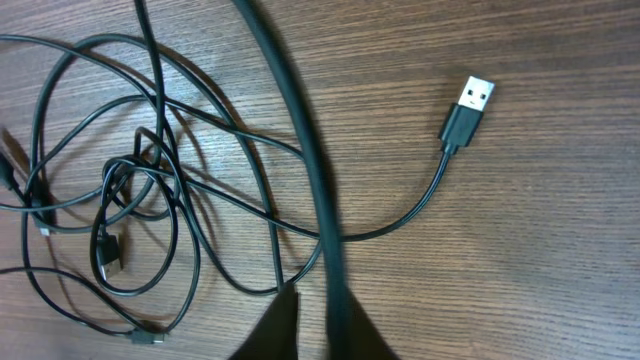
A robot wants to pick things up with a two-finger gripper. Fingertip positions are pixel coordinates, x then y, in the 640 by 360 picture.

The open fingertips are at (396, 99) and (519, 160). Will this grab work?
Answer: Yes

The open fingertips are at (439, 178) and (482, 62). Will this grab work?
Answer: No

